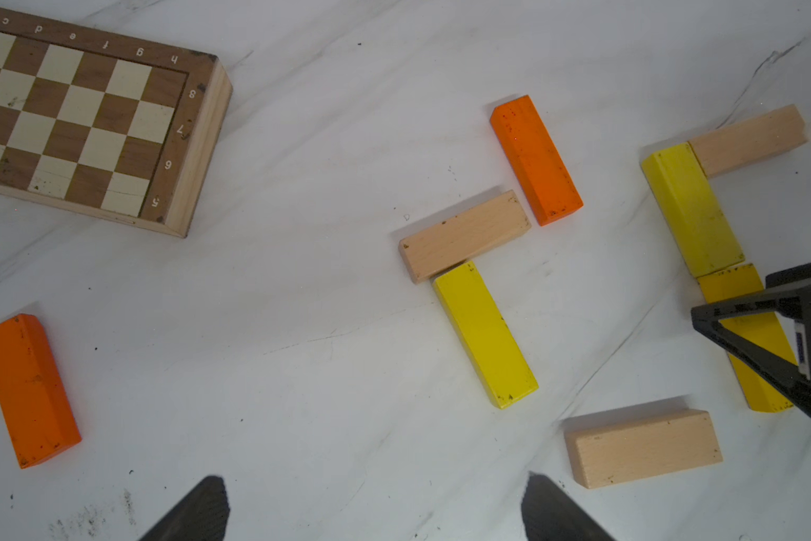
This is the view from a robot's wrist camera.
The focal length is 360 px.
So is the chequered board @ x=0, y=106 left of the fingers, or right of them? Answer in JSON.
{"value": "left"}
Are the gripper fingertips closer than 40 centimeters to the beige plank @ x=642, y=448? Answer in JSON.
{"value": true}
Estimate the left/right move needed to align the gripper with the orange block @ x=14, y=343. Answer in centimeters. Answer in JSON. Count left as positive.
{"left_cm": 23.4}
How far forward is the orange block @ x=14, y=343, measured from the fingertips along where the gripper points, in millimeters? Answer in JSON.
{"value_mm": 130}
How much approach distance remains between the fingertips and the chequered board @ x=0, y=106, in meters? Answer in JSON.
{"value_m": 0.208}
